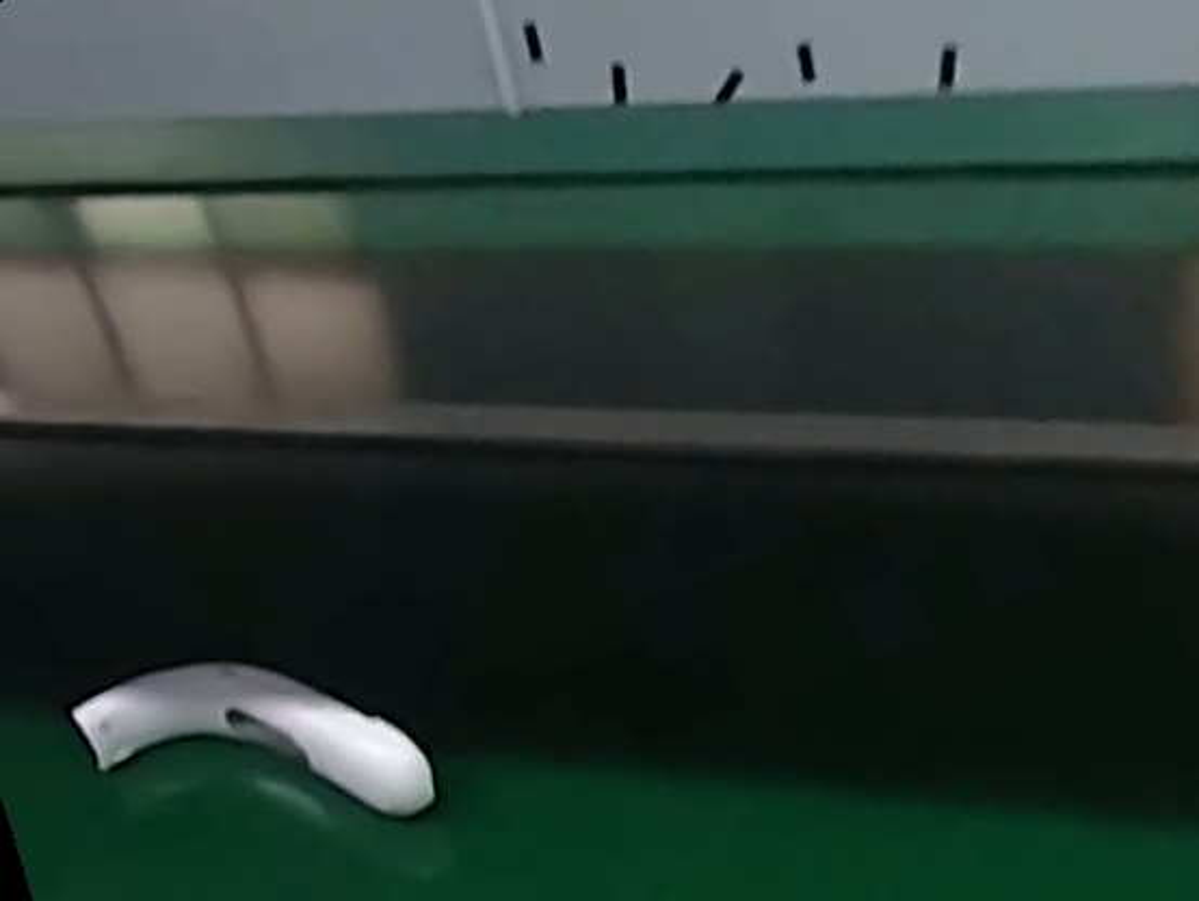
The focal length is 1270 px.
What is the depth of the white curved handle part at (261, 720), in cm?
65.8
